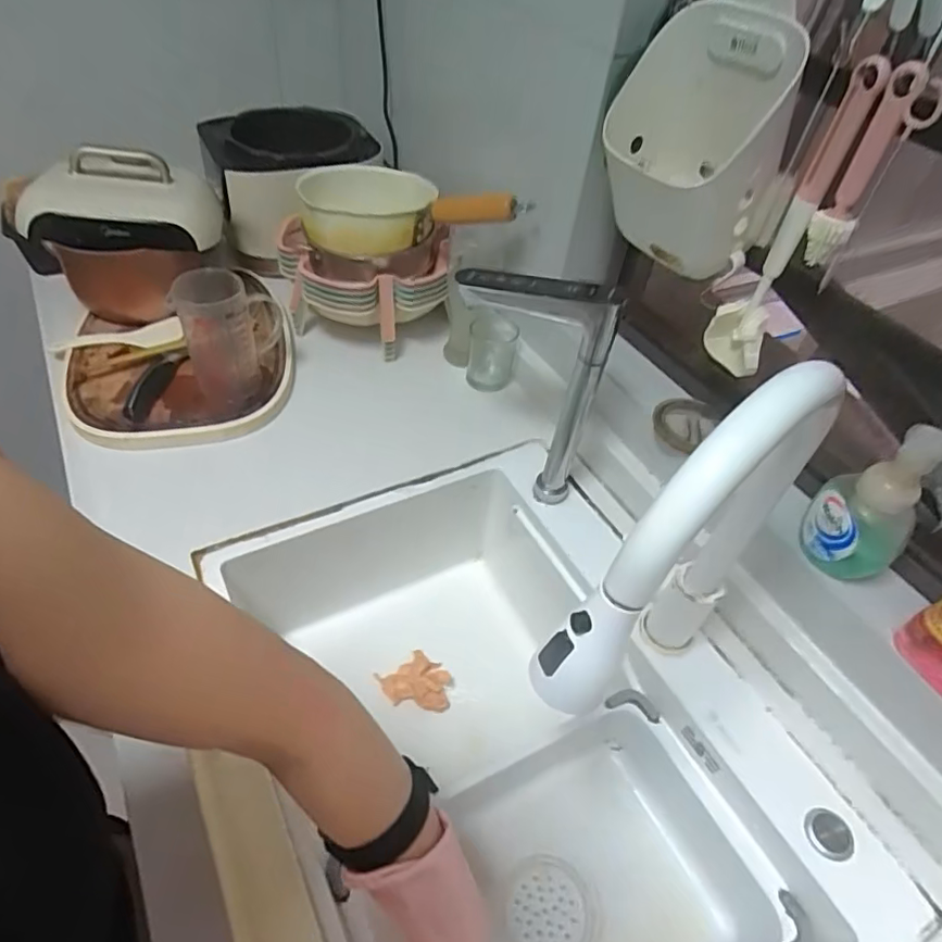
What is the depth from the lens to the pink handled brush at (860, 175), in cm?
45.9
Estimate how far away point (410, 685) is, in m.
0.78
